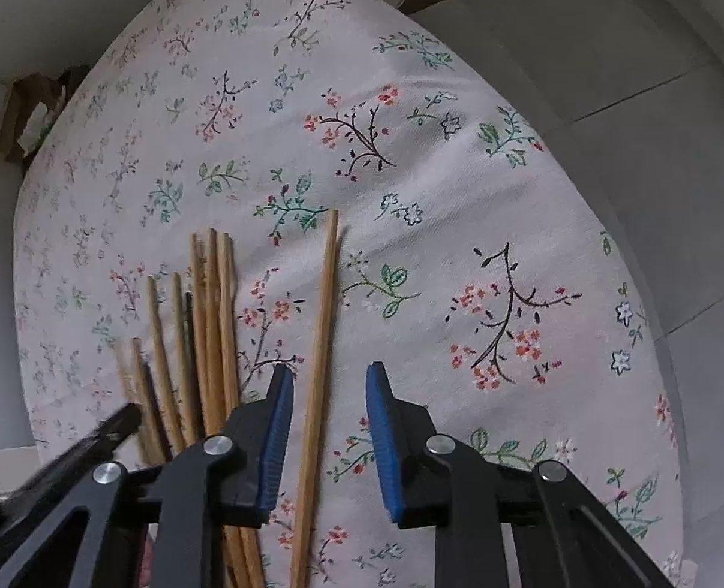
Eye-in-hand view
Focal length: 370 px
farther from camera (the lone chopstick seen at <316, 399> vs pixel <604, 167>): pixel <604, 167>
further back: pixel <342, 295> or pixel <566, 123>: pixel <566, 123>
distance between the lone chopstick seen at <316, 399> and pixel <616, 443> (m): 0.132
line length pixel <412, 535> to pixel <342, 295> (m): 0.116
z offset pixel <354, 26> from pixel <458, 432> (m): 0.033
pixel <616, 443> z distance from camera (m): 0.110
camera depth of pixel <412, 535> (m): 0.141
